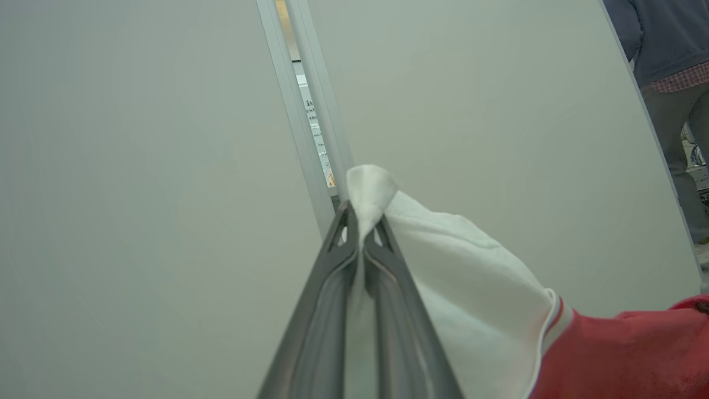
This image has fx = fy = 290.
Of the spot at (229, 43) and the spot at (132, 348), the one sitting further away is the spot at (229, 43).
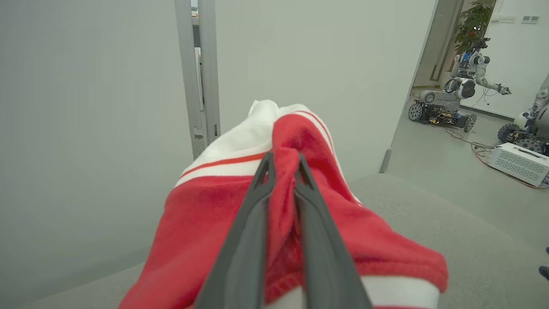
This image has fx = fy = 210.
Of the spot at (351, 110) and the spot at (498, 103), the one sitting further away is the spot at (498, 103).
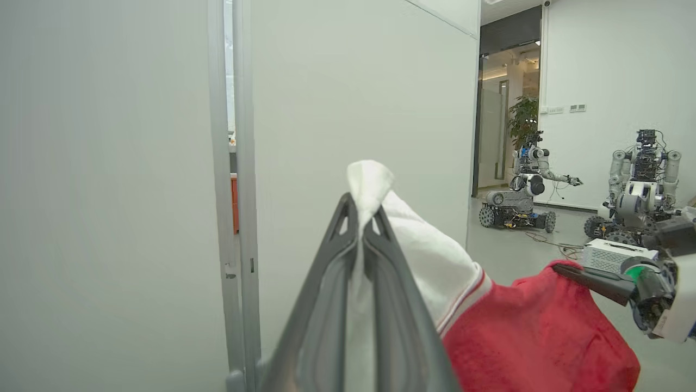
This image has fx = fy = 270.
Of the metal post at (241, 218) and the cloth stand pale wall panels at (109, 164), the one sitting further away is the metal post.
